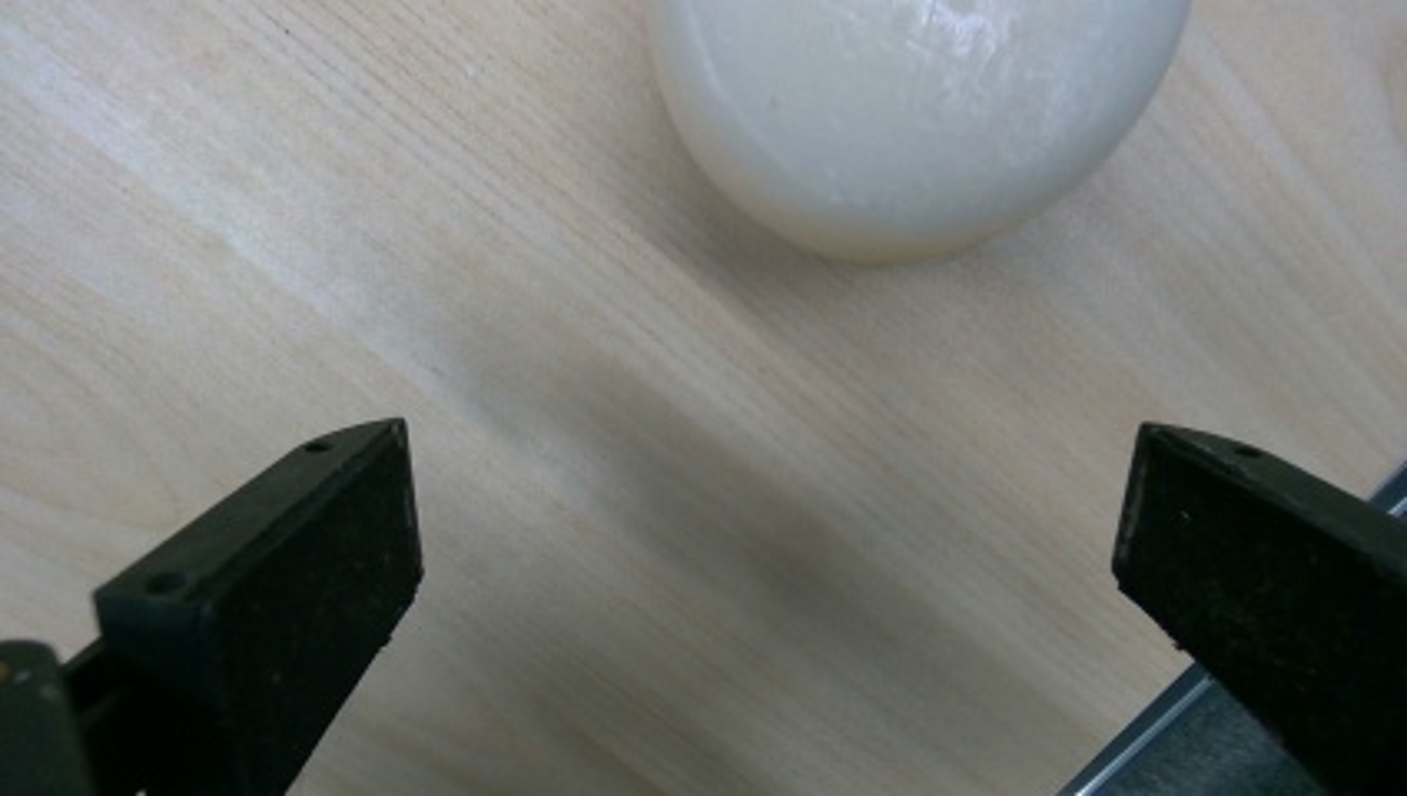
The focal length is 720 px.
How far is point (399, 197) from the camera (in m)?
0.121
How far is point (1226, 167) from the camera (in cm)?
12.1
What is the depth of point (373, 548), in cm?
7.9
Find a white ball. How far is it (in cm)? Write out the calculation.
Location: (890, 124)
Edge pixels: (681, 131), (1126, 131)
Size in pixels = 1126 - 681 = 445 px
Actual size ≈ 5.5 cm
Distance = focal length × actual size / size in pixels = 720 × 5.5 / 445 = 8.9 cm
